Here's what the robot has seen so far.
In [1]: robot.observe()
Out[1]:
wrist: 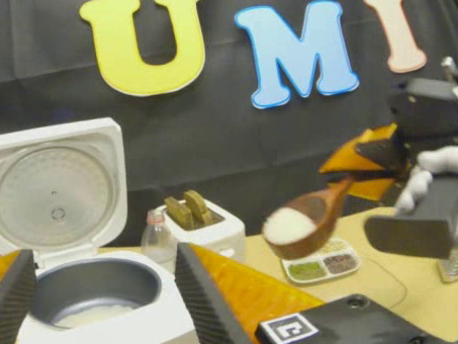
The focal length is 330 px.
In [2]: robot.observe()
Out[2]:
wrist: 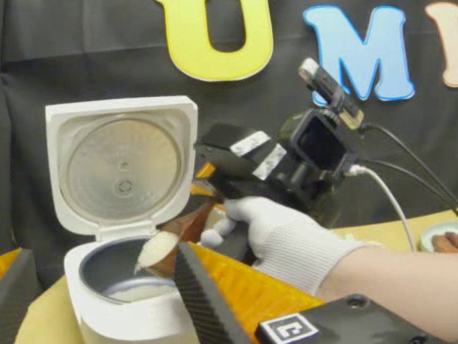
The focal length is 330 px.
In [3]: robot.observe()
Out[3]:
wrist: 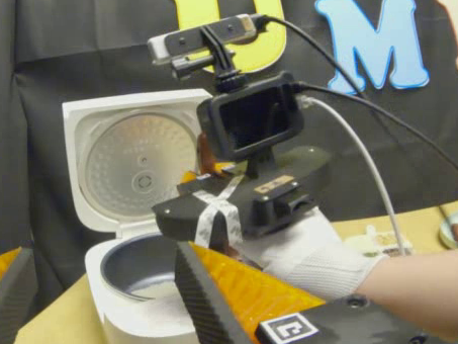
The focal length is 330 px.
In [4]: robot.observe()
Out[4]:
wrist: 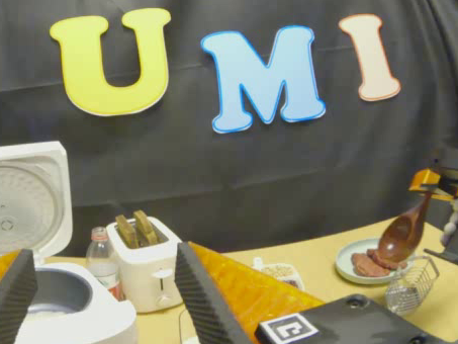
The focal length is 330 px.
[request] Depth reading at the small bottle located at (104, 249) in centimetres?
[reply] Roughly 62.0 centimeters
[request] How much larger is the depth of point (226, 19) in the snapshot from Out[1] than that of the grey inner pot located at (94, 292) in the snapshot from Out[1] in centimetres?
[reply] Roughly 26.0 centimeters
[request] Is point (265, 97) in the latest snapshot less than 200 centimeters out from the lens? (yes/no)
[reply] Yes
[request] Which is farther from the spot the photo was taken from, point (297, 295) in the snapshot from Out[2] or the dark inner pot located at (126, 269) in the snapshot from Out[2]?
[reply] The dark inner pot located at (126, 269) in the snapshot from Out[2]
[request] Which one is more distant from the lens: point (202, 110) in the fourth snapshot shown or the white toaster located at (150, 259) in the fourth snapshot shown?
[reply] Point (202, 110) in the fourth snapshot shown
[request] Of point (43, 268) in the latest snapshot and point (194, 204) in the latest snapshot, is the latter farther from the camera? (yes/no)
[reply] Yes
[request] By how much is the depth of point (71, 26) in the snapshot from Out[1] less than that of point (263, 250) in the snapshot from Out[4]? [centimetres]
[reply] 21.6 centimeters
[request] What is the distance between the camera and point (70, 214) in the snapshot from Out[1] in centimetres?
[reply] Roughly 52.2 centimeters
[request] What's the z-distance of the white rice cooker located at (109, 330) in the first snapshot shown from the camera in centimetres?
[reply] Roughly 34.3 centimeters
